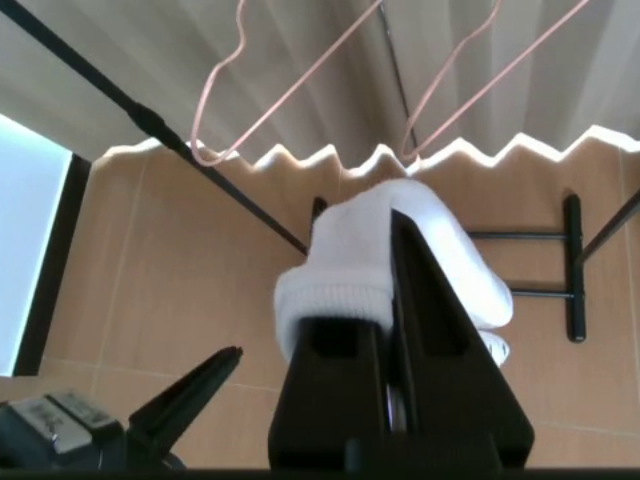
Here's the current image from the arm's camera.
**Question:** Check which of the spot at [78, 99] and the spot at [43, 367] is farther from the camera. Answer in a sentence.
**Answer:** Of the two, the spot at [78, 99] and the spot at [43, 367], the farther is the spot at [43, 367].

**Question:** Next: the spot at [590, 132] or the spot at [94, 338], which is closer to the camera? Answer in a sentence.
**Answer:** In the depth comparison of the spot at [590, 132] and the spot at [94, 338], the closer one is the spot at [590, 132].

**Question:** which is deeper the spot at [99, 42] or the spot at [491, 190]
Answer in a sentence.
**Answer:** For the spot at [99, 42] versus the spot at [491, 190], the deeper object is the spot at [491, 190].

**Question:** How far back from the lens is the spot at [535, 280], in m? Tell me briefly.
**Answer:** The spot at [535, 280] is at a depth of 1.2 m.

